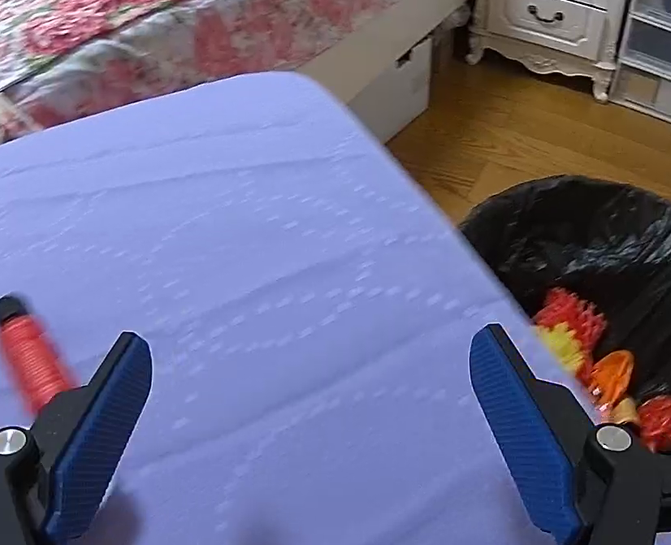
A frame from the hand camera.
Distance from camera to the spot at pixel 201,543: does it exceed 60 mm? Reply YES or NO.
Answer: YES.
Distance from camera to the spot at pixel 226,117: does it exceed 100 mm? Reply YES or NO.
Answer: YES.
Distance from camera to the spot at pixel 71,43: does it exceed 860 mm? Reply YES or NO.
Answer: NO.
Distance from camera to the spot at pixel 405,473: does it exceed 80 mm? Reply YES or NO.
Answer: YES.
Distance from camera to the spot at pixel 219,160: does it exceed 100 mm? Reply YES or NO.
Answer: YES.
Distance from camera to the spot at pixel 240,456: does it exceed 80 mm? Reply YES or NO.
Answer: YES.
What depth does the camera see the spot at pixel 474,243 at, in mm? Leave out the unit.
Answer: 343
